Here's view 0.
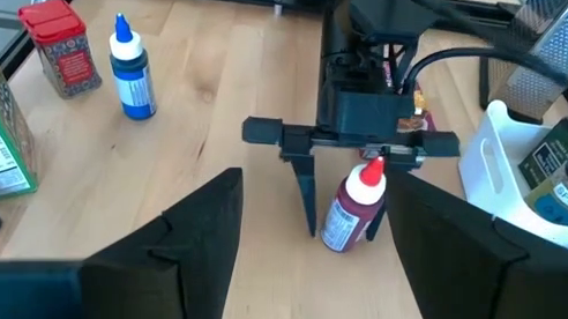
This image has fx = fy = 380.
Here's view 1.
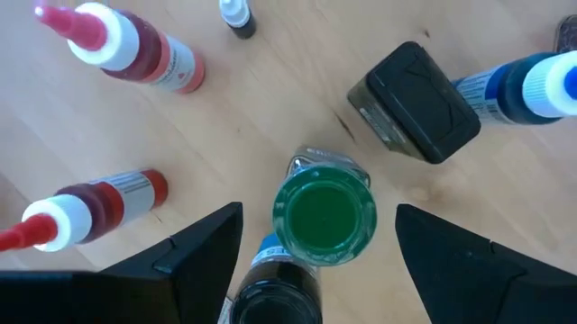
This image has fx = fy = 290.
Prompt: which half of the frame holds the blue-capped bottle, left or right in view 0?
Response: Left

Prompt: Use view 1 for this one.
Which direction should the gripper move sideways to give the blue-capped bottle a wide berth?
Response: Left

